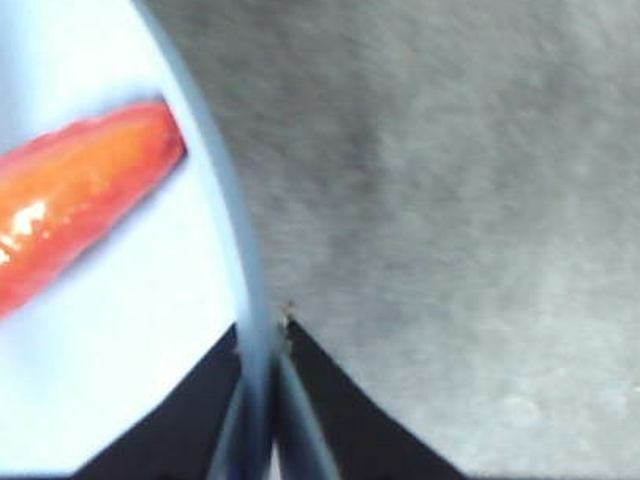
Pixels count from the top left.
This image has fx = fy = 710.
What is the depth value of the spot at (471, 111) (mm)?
188
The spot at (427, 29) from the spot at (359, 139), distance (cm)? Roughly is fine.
4
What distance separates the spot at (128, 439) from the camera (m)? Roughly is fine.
0.09
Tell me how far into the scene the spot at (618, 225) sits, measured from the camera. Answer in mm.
174
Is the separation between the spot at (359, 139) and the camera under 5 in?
no
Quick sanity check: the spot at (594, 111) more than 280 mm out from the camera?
no
